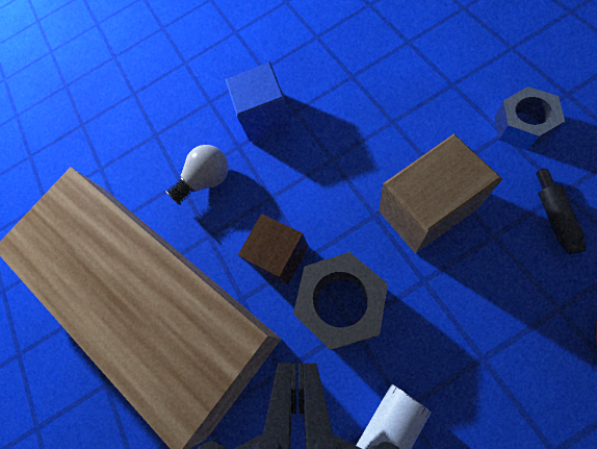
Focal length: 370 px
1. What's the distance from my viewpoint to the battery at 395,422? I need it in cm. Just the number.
14.8
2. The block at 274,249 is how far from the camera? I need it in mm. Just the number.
174
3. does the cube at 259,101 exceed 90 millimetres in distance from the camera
Yes
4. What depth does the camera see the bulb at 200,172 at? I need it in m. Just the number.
0.197
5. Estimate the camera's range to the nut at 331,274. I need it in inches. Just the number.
6.8
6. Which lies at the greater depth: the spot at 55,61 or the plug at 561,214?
spot at 55,61
